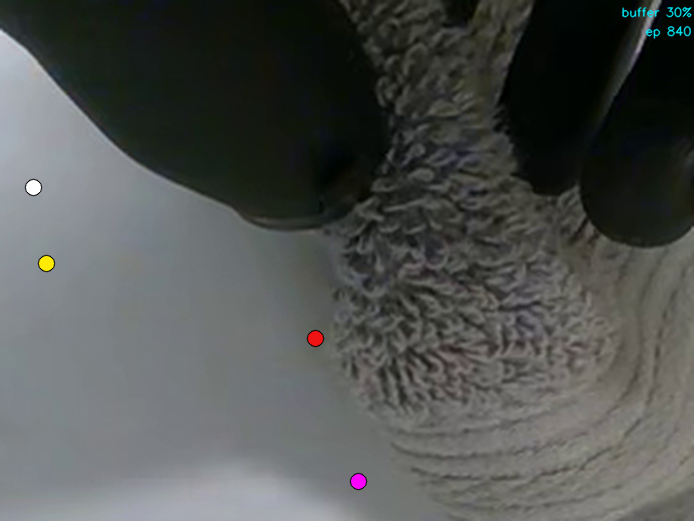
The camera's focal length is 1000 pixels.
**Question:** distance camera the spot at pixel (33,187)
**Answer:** 149 millimeters

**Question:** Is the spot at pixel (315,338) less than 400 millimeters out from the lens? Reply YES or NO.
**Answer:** YES

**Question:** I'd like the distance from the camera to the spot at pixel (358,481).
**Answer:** 158 millimeters

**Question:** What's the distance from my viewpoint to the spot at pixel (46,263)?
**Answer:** 146 millimeters

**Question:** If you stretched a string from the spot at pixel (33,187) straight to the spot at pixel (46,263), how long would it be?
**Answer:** 11 millimeters

